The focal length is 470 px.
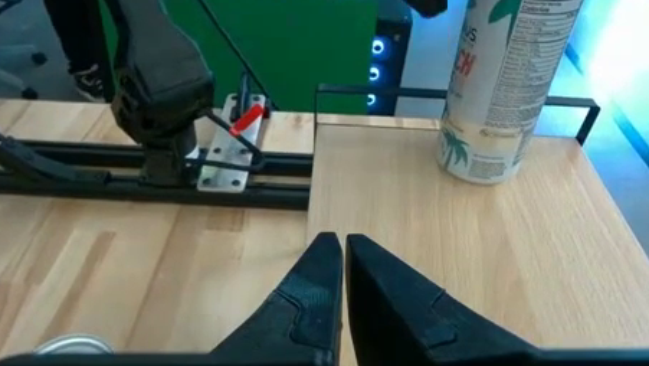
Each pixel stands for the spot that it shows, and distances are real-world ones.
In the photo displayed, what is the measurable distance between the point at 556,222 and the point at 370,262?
24.2 cm

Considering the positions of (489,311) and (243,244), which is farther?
(243,244)

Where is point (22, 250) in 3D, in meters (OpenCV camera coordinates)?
(-0.295, 0.065, 0.445)

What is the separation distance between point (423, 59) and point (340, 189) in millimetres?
2477

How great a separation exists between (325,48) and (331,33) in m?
0.046

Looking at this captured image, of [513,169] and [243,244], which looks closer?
[513,169]

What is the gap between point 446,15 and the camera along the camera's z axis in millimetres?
3123

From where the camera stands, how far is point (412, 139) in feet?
1.161

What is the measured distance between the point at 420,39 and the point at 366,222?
276.2 centimetres

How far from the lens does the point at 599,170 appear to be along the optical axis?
6.311 feet

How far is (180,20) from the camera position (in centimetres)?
132.9

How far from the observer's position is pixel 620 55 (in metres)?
2.805

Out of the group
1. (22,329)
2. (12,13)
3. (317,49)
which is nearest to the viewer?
(22,329)

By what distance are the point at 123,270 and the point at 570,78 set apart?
8.809 ft

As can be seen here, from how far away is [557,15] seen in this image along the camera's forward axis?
239 millimetres

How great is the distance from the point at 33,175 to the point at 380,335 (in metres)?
0.515

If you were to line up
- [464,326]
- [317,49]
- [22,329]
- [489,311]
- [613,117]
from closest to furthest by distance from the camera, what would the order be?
[464,326]
[489,311]
[22,329]
[317,49]
[613,117]

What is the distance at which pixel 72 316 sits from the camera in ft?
1.288

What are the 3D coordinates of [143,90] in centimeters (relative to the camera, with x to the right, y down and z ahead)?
(-15.6, -8.0, 39.7)

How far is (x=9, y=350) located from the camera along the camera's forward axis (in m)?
0.366

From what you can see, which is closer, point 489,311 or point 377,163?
point 489,311

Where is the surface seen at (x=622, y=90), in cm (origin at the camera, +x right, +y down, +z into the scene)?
(154.5, -48.3, 246.8)

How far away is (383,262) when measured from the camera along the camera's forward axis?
8.9 cm
